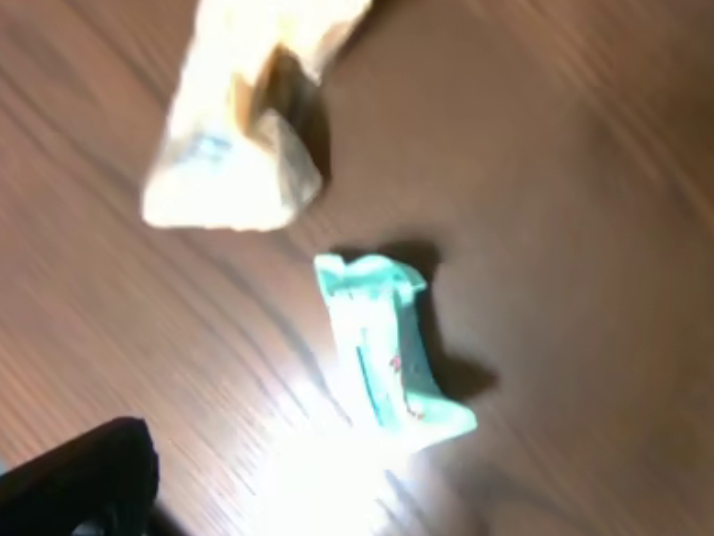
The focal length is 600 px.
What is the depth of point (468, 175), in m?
0.387
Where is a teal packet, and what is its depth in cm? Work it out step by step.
Location: (391, 352)
Edges: (359, 257), (428, 444)
Span in the image = sqrt((428 - 359)**2 + (444 - 257)**2) = 199 px
Actual span ~ 11.6 cm
Depth = focal length * actual span / span in the image = 600 * 11.6 / 199 = 35.0 cm
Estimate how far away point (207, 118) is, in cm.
35.1
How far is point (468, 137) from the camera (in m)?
0.387
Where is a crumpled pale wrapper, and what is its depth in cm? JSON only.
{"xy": [254, 76], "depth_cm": 34.7}
